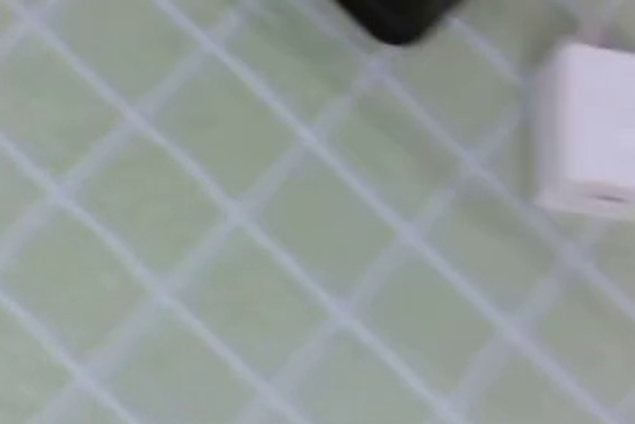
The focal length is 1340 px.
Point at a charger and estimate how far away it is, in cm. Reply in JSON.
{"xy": [609, 129], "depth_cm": 47.5}
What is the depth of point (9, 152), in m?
0.449
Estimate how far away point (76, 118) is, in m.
0.458
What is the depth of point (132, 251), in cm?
45.0
